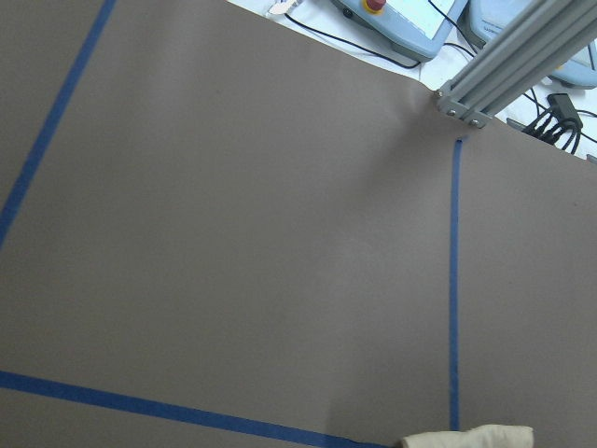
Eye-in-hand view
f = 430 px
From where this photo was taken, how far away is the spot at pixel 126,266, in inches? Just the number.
13.5
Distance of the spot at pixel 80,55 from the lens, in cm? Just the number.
38.7
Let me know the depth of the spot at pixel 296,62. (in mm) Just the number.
470
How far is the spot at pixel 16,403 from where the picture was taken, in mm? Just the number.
289
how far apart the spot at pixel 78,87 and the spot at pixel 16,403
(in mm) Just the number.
256
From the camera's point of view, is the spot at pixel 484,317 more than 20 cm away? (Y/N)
Y
